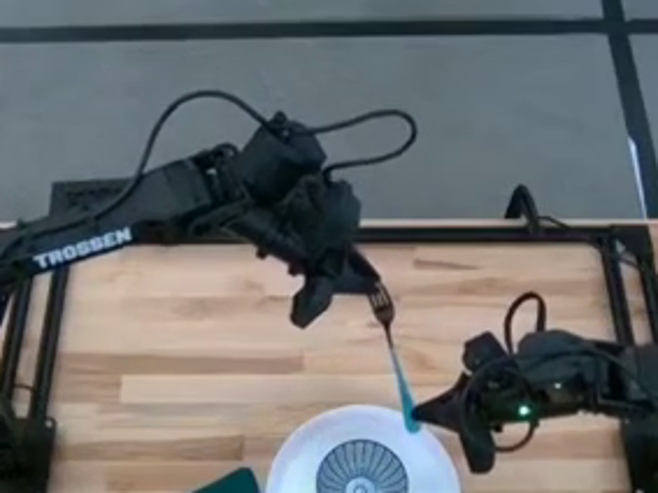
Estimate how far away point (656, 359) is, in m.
0.78
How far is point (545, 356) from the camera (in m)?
0.75
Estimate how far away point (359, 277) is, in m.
0.83
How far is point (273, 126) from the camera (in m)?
0.72
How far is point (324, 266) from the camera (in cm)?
78.9
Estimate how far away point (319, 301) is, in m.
0.75
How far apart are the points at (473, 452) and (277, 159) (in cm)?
36.7
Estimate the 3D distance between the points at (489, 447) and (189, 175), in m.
0.42
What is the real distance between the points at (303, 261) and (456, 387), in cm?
24.0
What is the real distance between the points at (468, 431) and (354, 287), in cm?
20.5
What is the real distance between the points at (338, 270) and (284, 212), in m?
0.08
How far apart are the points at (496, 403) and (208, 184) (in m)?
0.40
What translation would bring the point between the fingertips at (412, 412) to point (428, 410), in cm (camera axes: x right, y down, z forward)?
1.6, -0.5, -2.4
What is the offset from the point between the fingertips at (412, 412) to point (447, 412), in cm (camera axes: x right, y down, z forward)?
3.7, -0.3, -3.2
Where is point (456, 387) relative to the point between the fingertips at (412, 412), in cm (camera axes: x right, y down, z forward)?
4.9, -3.3, -2.5
